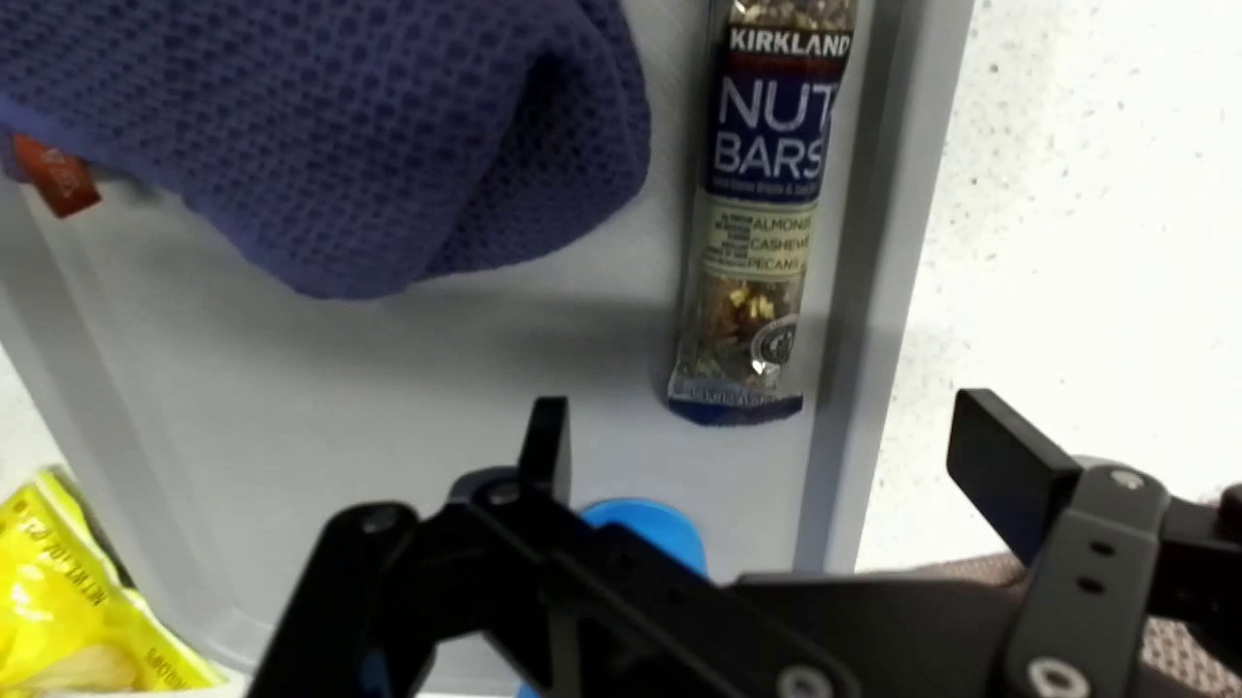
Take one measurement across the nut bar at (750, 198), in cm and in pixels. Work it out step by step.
True span ~ 3.3 cm
Edges: (701, 193), (817, 207)
Span in the image = sqrt((817 - 701)**2 + (207 - 193)**2) = 117 px
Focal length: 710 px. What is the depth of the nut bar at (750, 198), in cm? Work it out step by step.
Depth = focal length * true span / span in the image = 710 * 3.3 / 117 = 20.0 cm
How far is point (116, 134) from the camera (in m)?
0.168
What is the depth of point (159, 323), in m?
0.257
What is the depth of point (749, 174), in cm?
19.2
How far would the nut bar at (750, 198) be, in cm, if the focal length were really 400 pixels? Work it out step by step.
Depth = focal length * true span / span in the image = 400 * 3.3 / 117 = 11.3 cm
